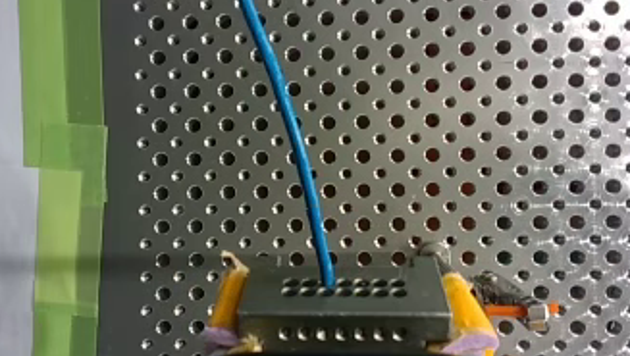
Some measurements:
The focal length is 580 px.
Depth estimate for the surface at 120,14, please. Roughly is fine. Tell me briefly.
354 millimetres from the camera.
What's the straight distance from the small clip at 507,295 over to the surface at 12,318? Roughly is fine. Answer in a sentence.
It comes to 307 millimetres.
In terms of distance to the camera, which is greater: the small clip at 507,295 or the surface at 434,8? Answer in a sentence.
The surface at 434,8 is farther.
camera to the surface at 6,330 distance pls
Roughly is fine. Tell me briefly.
Approximately 361 millimetres.
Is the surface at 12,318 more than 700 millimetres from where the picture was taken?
No.
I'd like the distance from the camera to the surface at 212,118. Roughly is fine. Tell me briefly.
Around 347 millimetres.
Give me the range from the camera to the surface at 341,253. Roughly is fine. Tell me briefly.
338 millimetres from the camera.
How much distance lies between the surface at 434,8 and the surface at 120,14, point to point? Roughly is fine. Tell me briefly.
Roughly 184 millimetres in a straight line.
